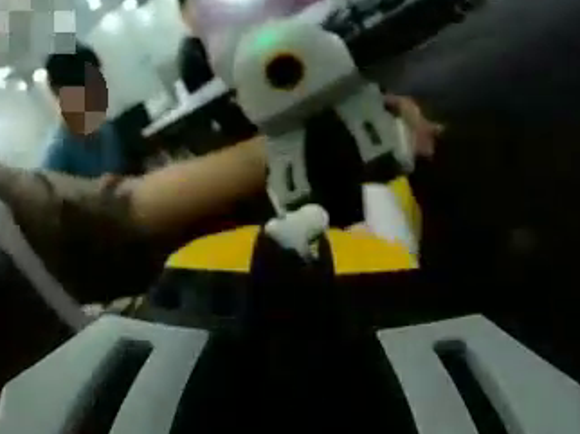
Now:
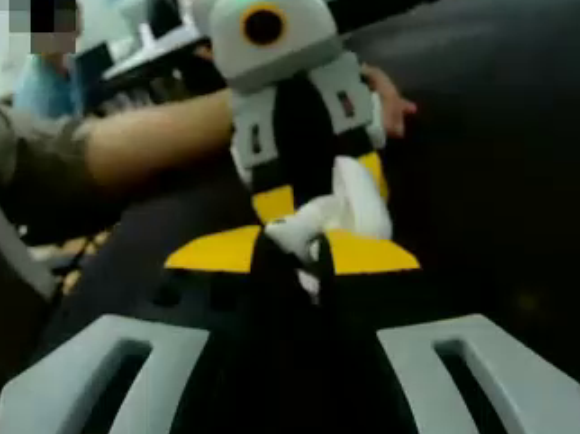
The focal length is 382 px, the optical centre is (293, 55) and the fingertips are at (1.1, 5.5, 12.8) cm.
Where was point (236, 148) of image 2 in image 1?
[272, 188]
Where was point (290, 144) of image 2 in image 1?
[322, 179]
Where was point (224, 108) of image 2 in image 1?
[258, 152]
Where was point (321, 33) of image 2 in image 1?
[341, 69]
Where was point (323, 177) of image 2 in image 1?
[356, 206]
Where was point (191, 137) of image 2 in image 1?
[230, 183]
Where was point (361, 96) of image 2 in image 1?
[385, 124]
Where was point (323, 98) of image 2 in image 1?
[350, 130]
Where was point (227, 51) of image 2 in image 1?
[253, 98]
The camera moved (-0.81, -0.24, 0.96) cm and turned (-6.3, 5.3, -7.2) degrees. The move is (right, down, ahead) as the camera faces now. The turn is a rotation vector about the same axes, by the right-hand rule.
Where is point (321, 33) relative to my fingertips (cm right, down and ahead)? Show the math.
Same point in image 1: (341, 69)
Lens distortion: small
With the camera's turn undone = (341, 69) rotated by (6.3, -5.3, 7.2) degrees = (306, 31)
Disparity in x = 306 - 321 = -15 px
Pixels from centre = 306 - 293 = 13 px
Depth = (focal length * move right - pixels from centre * move ahead) / disparity = (382 * (-0.81) - 13 * 0.96) / (-15) = (-309.42 - 12.48) / (-15) = -321.9 / (-15) = 21.5 cm
Right of the camera = (x - centre x) * depth / focal length = (321 - 293) * 21.5 / 382 = 1.6 cm
Down from the camera = (y - centre y) * depth / focal length = (33 - 55) * 21.5 / 382 = -1.2 cm
Offset = (right, down, depth) - fingertips = (1.6, -1.2, 21.5) - (1.1, 5.5, 12.8) = (0.5, -6.7, 8.7) cm
Between the fingers? no
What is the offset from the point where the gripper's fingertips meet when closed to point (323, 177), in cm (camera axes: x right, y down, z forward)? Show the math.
Same point in image 1: (356, 206)
Lens distortion: too large to triangulate
Depth by eye: about 17.5 cm
Right of the camera: about 1.4 cm
Down from the camera: about 5.8 cm
Offset = (right, down, depth) - fingertips = (1.4, 5.8, 17.5) - (1.1, 5.5, 12.8) = (0.3, 0.3, 4.7) cm
Between the fingers? no
